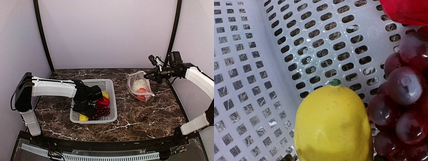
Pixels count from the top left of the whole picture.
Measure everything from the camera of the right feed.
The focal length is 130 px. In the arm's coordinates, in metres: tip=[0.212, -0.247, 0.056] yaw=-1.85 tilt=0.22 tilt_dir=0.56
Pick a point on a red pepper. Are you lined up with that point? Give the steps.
Red pepper: pixel (421, 11)
Spot straight below the gripper: (334, 160)
Error right in the image ≈ 0.044 m
Error up in the image ≈ 0.099 m
Image right, in the arm's axes = (cos(yaw), sin(yaw)) = (cos(-1.85), sin(-1.85)) = (-0.276, -0.961)
Image up, in the arm's axes = (-sin(yaw), cos(yaw)) = (0.961, -0.276)
Move = error right × image right + error up × image up = 0.044 × (-0.276, -0.961) + 0.099 × (0.961, -0.276) = (0.083, -0.070) m
New position = tip + move = (0.212, -0.247) + (0.083, -0.070) = (0.295, -0.317) m
Distance to move = √(0.083² + (-0.070)²) = 0.109 m
Lined up (within 0.02 m)? 0.109 ≥ 0.02, so no
